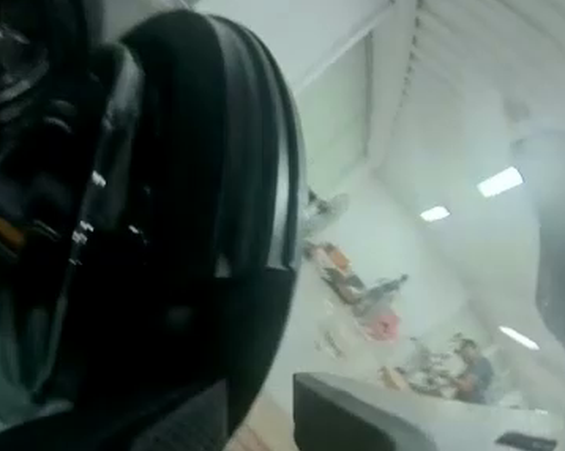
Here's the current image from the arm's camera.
Query: From this vantage point, how far off is the spot at [469, 212]?
(a) 1.77 m
(b) 3.52 m
Result: b
Query: Which one is closer up, the spot at [414, 144] or the spot at [390, 333]?
(a) the spot at [414, 144]
(b) the spot at [390, 333]
Result: a
Query: Okay, how far behind the spot at [461, 164] does the spot at [455, 191] sit?
(a) 0.59 m
(b) 0.39 m
Result: a
Query: Estimate the distance between the camera and the spot at [417, 320].
(a) 18.82 m
(b) 5.27 m
(c) 9.96 m
Result: b
Query: How far do you reckon the spot at [390, 333] is from the spot at [276, 447]?
(a) 8.99 m
(b) 4.77 m
Result: b
